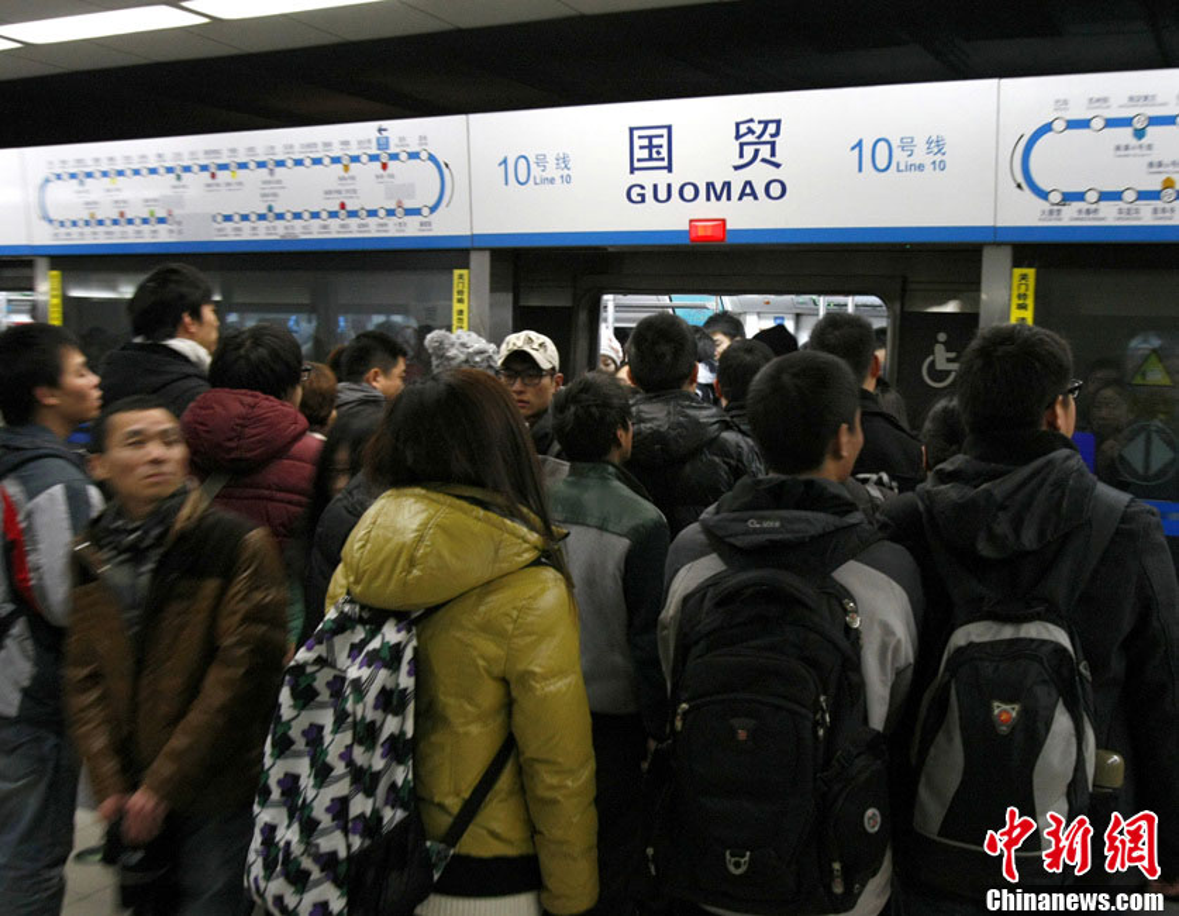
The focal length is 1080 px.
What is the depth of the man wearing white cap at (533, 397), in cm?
288.5
